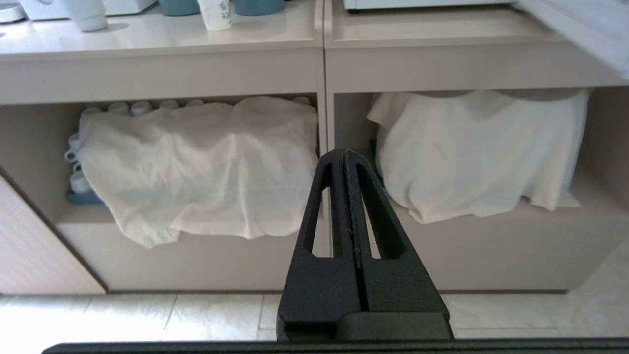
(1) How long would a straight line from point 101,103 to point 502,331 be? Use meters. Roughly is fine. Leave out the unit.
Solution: 1.48
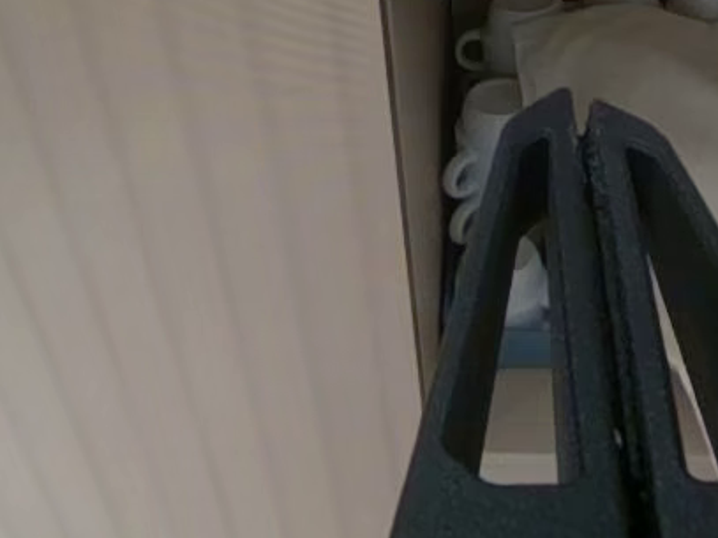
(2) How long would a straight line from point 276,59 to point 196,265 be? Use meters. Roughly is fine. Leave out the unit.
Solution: 0.17
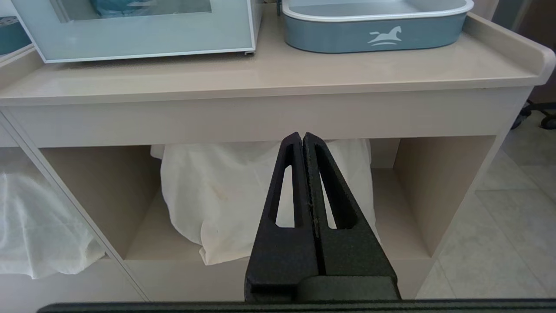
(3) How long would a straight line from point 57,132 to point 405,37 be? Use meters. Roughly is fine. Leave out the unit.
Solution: 0.61
